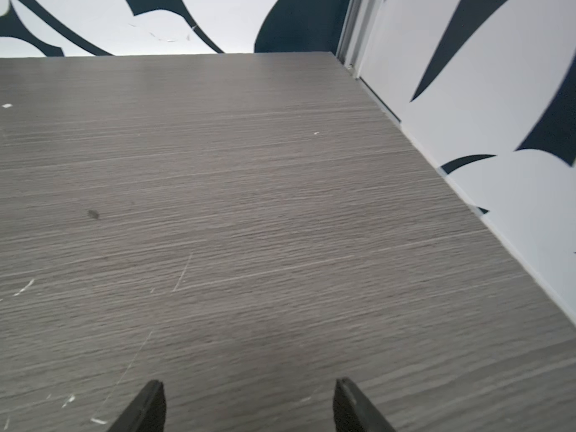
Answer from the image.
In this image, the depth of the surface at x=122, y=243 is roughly 18.2 cm.
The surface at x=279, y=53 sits 45.4 cm from the camera.
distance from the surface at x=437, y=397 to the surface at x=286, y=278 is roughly 10.2 cm
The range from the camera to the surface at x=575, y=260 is 25.8 cm.
